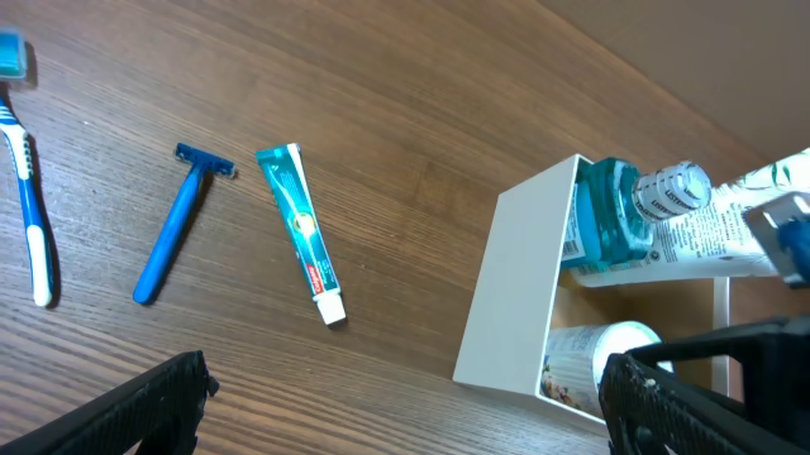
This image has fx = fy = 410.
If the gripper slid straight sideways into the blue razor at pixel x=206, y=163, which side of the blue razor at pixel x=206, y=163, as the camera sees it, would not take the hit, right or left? left
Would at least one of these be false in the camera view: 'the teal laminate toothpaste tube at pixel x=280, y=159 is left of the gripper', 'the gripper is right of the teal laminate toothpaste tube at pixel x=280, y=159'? no
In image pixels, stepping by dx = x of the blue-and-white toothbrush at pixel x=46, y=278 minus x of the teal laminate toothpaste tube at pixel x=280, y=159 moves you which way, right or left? left
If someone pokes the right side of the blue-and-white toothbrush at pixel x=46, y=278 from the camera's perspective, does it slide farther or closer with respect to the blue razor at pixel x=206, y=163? farther
